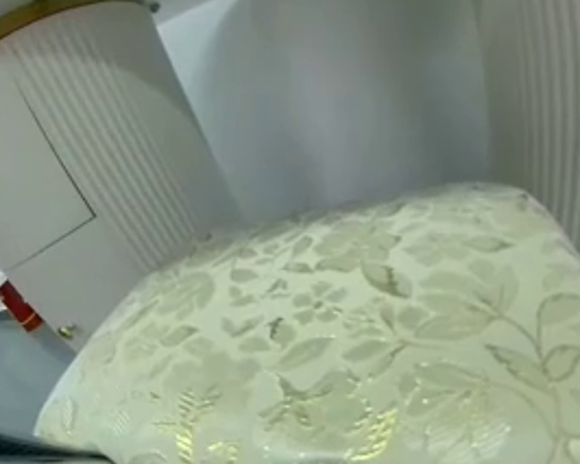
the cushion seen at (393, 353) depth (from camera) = 0.119 meters
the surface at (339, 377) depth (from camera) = 0.119 meters
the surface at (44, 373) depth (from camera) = 1.234 meters
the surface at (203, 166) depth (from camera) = 0.492 meters
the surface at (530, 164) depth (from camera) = 0.276 meters
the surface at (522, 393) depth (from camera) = 0.091 meters
